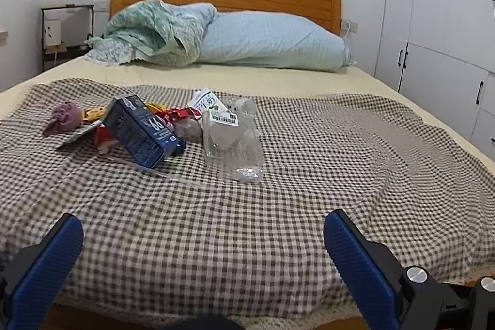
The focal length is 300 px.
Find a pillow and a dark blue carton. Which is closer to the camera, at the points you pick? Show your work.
Pillow: at (242, 39), depth ≈ 149.8 cm
Dark blue carton: at (134, 126), depth ≈ 48.9 cm
Compare the depths: 48.9 < 149.8
Closer to the camera: dark blue carton
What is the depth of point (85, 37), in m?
2.13
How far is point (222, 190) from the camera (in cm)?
47.3
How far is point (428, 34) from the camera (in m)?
1.45
